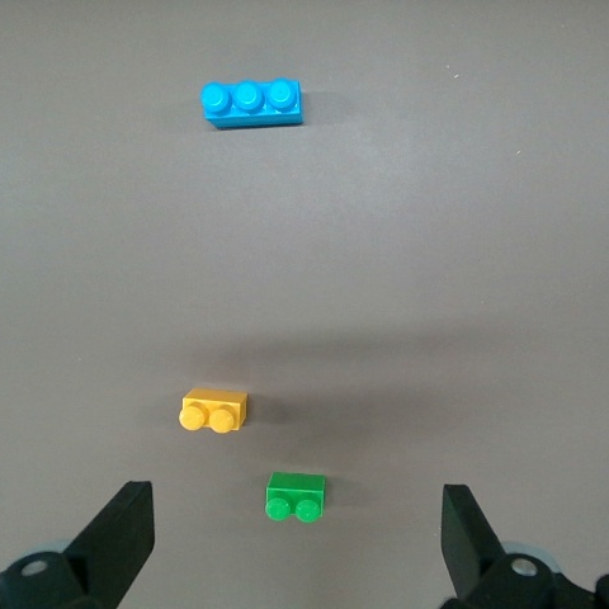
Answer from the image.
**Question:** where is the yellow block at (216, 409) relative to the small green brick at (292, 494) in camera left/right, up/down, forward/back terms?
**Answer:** left 3.1 inches; up 3.8 inches; back 0.6 inches

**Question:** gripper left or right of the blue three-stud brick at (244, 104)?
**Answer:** right

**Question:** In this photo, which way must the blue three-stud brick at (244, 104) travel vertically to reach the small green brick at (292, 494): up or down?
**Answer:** down

